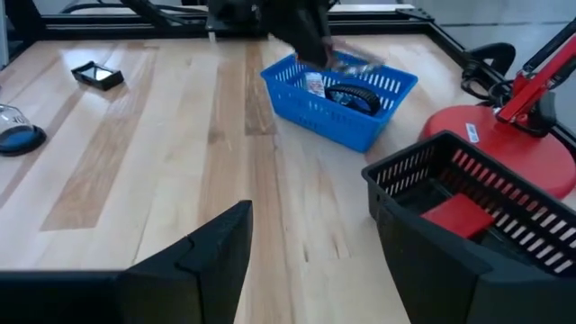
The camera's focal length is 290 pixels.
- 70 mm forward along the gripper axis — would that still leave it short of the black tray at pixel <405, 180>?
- Yes.
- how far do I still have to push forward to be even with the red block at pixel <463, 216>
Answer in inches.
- ~4.8 in.
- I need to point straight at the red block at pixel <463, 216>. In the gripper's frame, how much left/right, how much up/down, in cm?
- 14.0 cm to the right and 7.4 cm down.
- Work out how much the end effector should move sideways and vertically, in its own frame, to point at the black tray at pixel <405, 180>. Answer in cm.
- 10.0 cm to the right and 5.6 cm down.
